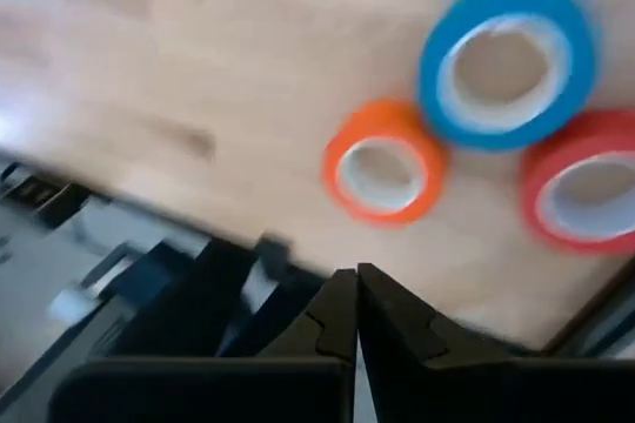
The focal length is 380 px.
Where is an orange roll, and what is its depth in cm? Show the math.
Position in the image: (387, 194)
Edge pixels: (345, 123), (430, 208)
Apparent span = sqrt((430 - 345)^2 + (208 - 123)^2) = 120 px
Physical span ≈ 5.9 cm
Depth = focal length * physical span / apparent span = 380 * 5.9 / 120 = 18.7 cm
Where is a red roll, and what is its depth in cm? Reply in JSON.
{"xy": [612, 136], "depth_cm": 14.2}
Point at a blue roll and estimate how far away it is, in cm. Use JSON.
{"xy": [481, 125], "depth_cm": 15.2}
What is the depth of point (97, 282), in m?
1.137
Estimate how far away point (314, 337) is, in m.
0.064
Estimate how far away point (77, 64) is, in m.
0.256
